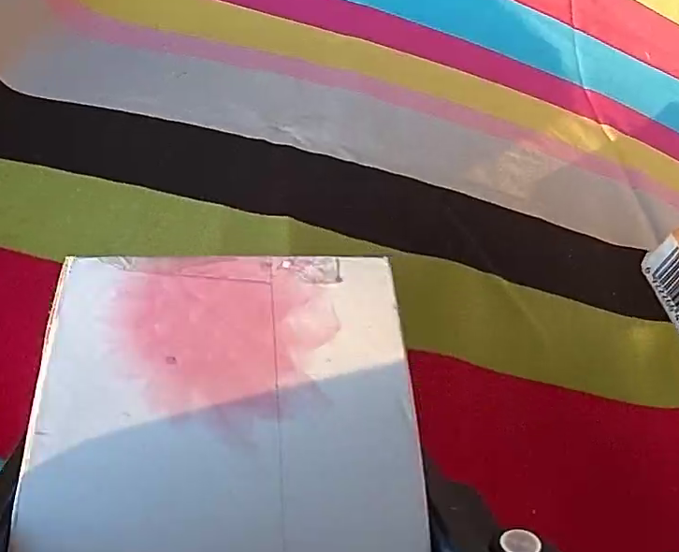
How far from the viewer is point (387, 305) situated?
0.363 feet

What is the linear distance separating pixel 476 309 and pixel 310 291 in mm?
104

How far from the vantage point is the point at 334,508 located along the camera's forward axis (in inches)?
3.31

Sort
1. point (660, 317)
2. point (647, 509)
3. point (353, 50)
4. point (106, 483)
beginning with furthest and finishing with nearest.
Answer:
point (353, 50) → point (660, 317) → point (647, 509) → point (106, 483)

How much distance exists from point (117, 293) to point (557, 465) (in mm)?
140

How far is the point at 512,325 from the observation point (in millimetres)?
199

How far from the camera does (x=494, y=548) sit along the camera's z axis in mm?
79

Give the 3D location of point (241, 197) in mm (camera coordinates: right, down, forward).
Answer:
(-34, -28, 202)

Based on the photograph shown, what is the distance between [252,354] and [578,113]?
12.62 inches

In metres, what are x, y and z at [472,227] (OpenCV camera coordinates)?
(0.054, -0.019, 0.228)

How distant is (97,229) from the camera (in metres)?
0.175

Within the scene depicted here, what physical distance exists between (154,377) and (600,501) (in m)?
0.145

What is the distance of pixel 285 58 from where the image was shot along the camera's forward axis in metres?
0.281

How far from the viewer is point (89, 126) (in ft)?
0.680

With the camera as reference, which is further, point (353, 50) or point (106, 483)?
point (353, 50)

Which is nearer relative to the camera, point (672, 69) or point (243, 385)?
point (243, 385)

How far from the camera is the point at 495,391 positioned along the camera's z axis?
17.7cm

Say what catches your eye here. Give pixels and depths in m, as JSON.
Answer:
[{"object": "white box", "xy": [218, 498], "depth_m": 0.082}]
